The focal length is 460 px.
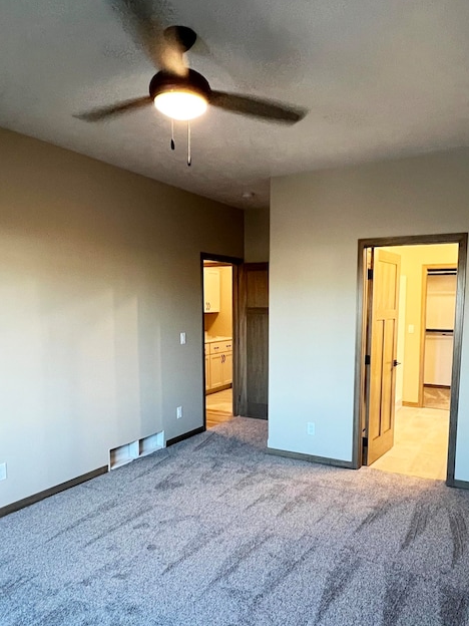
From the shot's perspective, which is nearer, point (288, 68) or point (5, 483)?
point (288, 68)

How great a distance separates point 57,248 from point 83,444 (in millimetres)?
1683

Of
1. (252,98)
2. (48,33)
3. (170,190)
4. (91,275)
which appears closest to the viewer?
(48,33)

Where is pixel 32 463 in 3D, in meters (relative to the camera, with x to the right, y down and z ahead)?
(-1.58, 1.19, 3.61)

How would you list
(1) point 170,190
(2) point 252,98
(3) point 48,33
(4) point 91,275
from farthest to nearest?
1. (1) point 170,190
2. (4) point 91,275
3. (2) point 252,98
4. (3) point 48,33

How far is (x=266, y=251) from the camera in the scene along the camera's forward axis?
20.6ft

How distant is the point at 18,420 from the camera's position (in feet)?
11.5

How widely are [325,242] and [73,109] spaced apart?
230 cm

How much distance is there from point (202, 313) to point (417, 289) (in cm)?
358

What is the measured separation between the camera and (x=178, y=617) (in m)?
2.20

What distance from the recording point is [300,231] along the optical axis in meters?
4.41

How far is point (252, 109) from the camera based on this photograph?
9.70 ft

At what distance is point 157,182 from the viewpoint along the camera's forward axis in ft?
16.0

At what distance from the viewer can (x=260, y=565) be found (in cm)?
263

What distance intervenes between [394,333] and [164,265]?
2583 millimetres

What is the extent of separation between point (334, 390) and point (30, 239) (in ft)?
9.44

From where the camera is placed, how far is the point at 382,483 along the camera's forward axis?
12.6 ft

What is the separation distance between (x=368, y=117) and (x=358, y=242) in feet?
4.16

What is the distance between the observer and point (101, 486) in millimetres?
3913

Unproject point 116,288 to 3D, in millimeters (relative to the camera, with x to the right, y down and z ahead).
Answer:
(-1087, -215, 4369)

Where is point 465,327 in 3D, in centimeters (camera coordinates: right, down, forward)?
(190, 12, 363)

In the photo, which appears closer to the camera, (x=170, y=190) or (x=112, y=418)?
(x=112, y=418)

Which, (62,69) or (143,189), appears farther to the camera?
(143,189)
